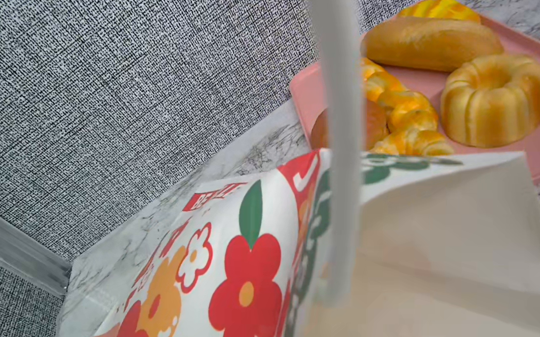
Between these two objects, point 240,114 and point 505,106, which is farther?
point 240,114

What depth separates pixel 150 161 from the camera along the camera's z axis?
592 millimetres

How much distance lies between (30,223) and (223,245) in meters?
0.60

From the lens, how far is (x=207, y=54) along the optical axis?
1.805 feet

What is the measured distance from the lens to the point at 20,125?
50.3 centimetres

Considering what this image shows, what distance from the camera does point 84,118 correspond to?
53.0 centimetres

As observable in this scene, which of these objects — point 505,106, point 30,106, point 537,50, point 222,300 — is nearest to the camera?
point 222,300

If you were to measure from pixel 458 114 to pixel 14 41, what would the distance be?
1.826ft

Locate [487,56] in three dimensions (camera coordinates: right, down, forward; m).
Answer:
(0.232, -0.111, 0.356)

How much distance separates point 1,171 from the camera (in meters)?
0.52

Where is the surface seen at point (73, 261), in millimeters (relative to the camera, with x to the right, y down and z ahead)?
(-373, 168, 619)

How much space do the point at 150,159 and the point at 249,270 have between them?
51.9cm

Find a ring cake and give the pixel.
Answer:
(493, 98)

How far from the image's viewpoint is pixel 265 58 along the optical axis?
0.58 m

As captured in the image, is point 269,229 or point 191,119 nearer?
point 269,229

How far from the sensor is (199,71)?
558 millimetres

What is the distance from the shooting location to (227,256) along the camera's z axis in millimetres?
123
